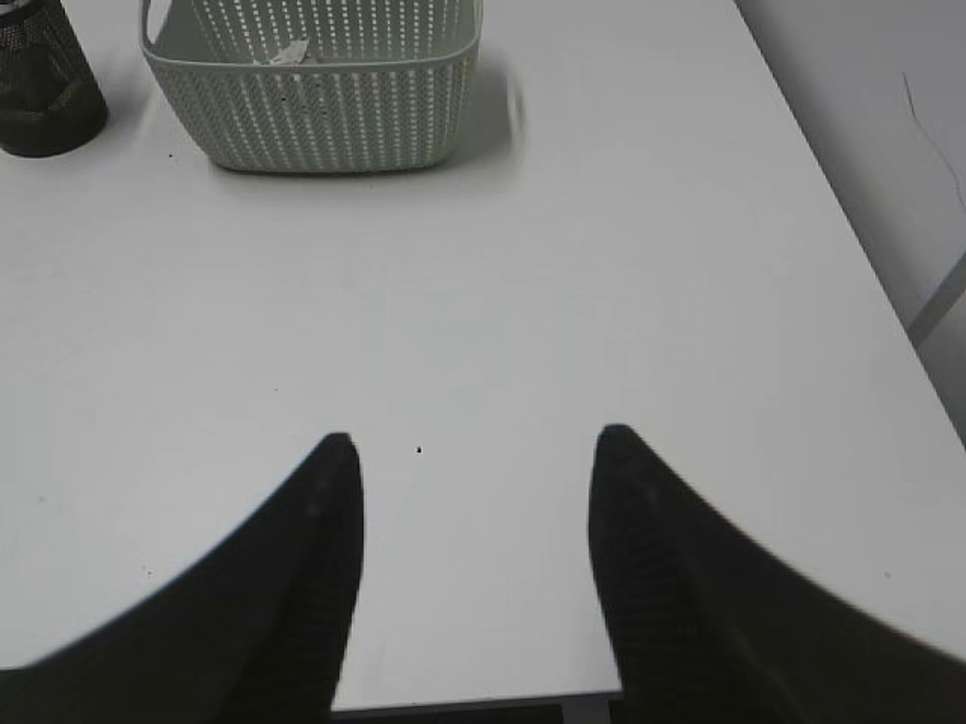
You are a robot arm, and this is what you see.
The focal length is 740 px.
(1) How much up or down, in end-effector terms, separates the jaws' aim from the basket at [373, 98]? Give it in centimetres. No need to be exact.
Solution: 2 cm up
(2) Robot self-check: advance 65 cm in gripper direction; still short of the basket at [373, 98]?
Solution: no
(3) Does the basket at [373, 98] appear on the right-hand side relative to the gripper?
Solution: no
